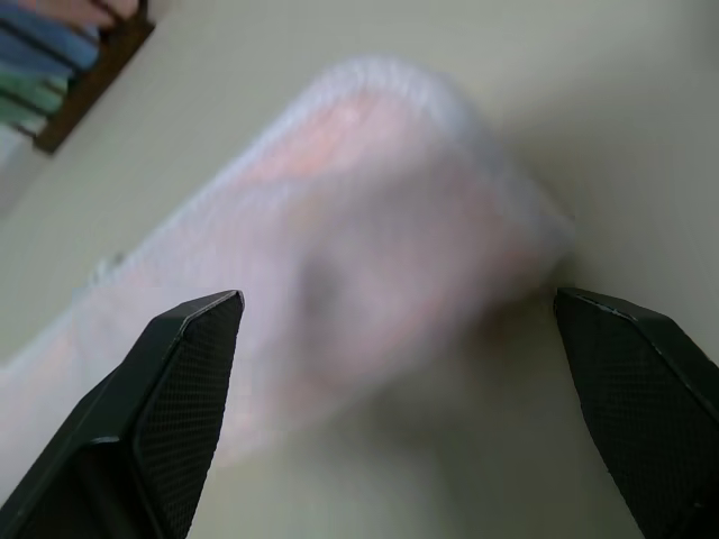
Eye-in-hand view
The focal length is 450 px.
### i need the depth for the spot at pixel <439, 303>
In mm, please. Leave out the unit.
108

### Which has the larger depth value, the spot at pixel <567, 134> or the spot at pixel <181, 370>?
spot at pixel <567, 134>

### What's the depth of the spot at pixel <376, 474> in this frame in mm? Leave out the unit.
111

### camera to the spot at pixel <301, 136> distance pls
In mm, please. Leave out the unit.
157

